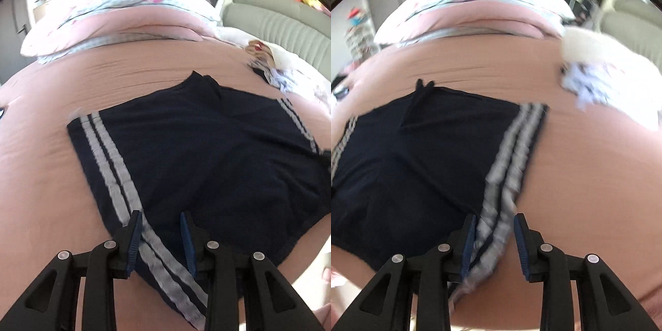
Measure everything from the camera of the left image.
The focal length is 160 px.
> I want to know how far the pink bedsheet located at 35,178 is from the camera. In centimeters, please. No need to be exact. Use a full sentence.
Along the camera's viewing axis, the pink bedsheet located at 35,178 is 15 cm out.
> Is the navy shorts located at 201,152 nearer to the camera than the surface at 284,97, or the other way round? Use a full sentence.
Of the surface at 284,97 and the navy shorts located at 201,152, the one in front from the camera's view is the navy shorts located at 201,152.
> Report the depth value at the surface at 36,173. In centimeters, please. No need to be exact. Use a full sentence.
As far as I can tell, the surface at 36,173 is 16 cm from the camera.
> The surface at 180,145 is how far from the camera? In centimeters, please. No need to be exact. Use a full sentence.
From the lens, the surface at 180,145 is about 18 cm away.
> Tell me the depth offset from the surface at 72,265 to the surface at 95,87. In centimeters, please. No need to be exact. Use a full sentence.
How much farther the surface at 95,87 is than the surface at 72,265 from the camera: 21 cm.
